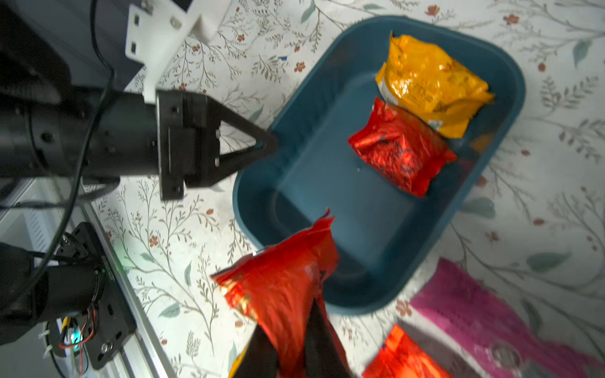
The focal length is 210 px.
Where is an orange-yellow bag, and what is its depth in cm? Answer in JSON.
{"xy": [423, 82], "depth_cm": 19.7}
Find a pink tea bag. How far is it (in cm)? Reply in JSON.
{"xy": [452, 301], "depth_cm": 17.3}
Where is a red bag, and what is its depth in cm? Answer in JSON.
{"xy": [398, 145], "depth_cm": 20.0}
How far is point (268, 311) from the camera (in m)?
0.07
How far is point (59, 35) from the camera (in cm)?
34.7
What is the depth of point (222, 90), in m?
0.34
